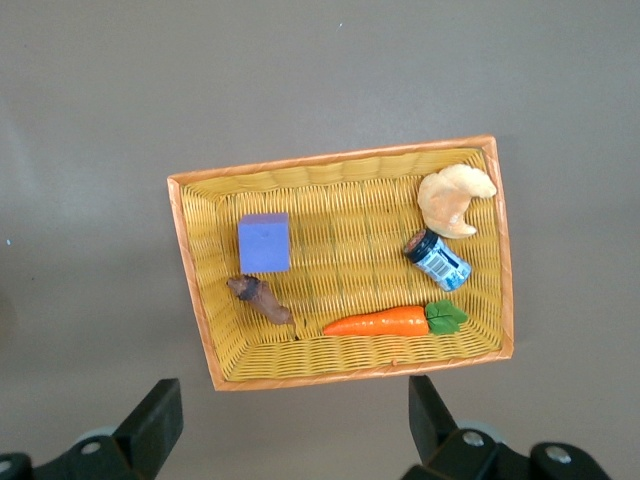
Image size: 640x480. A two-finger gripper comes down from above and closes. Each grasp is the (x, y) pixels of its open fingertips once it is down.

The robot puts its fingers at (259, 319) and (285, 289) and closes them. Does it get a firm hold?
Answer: Yes

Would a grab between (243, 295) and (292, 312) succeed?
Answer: No

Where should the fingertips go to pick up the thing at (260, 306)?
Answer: [[250, 313], [280, 290]]

